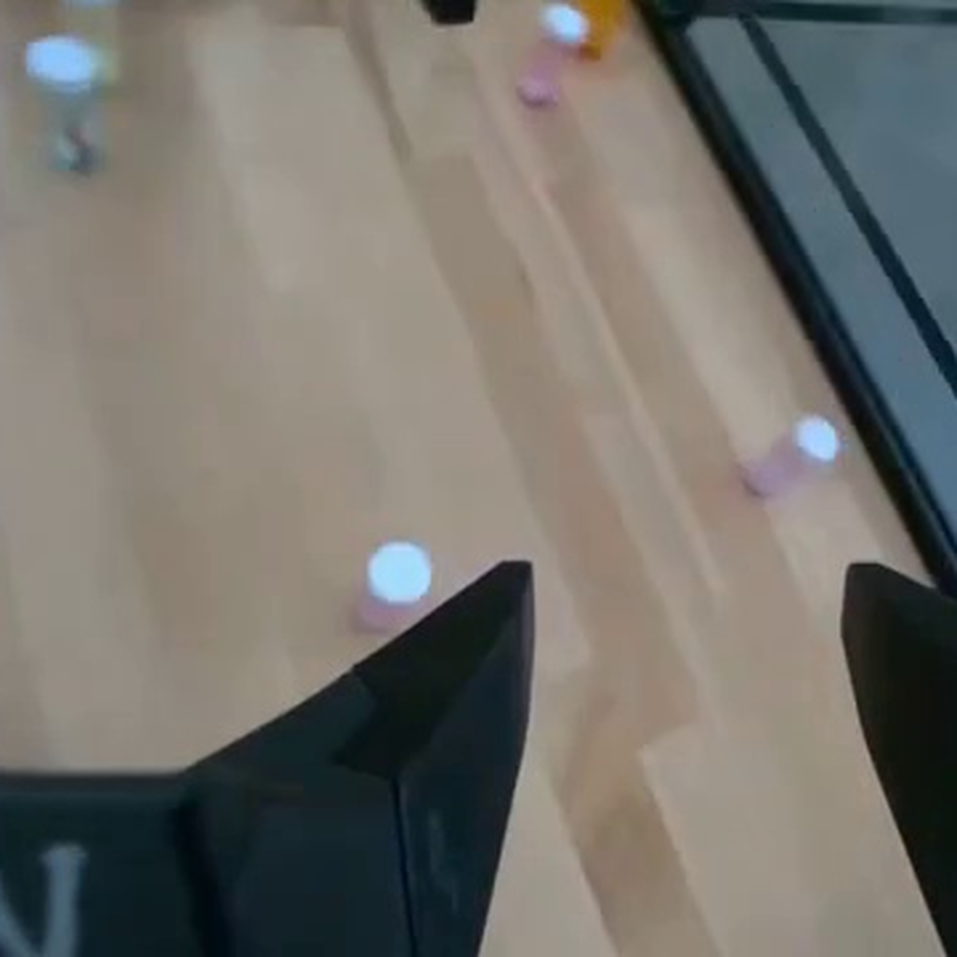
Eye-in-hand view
Look at the white cap at (59,57): is the pink bottle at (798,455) to its left or its right in the photo?
A) right
B) left
-> A
Up or down: where is the pink bottle in the image relative to the white cap at (59,57)?
A) up
B) down
-> B
Does forward motion of 25 centimeters put the gripper's fingertips on the near side of the point level with the pink bottle?
A) Yes
B) No
-> A
Does a 70 centimeters forward stroke of the gripper carry the fingertips past the white cap at (59,57)?
A) Yes
B) No
-> A
